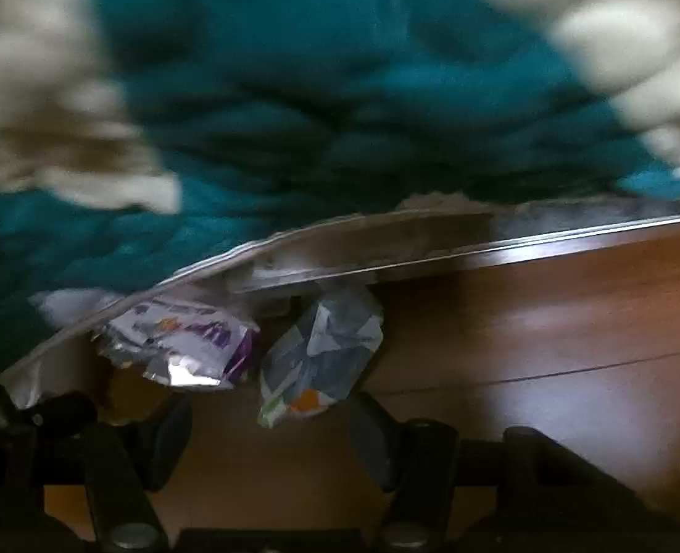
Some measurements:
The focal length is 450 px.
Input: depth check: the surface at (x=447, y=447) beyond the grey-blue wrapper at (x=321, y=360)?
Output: no
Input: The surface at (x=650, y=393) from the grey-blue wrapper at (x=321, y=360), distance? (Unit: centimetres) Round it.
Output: Best guess: 24 centimetres.
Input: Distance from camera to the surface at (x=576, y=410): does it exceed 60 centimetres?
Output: no
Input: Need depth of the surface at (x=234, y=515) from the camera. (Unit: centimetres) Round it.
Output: Estimated at 36 centimetres.
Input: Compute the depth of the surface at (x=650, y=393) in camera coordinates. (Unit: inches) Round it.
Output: Around 10 inches.
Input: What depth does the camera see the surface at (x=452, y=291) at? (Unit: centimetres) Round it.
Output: The depth is 33 centimetres.
